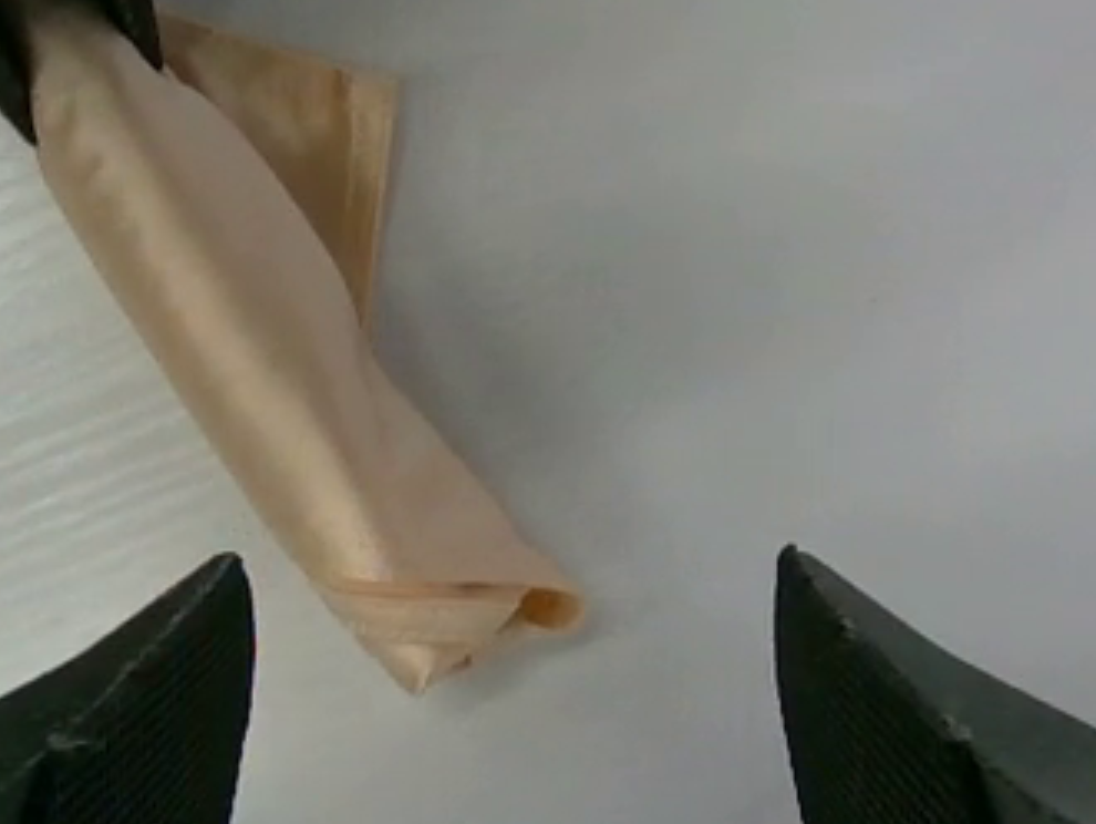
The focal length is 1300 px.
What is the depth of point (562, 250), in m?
0.270
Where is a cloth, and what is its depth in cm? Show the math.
Pixel: (240, 280)
Edges: (176, 27), (425, 686)
Apparent size = √((425 − 176)² + (686 − 27)²) = 704 px
Actual size ≈ 14.0 cm
Distance = focal length × actual size ÷ apparent size = 1300 × 14.0 ÷ 704 = 25.9 cm
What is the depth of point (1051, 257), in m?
0.282
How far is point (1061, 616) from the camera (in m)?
0.280
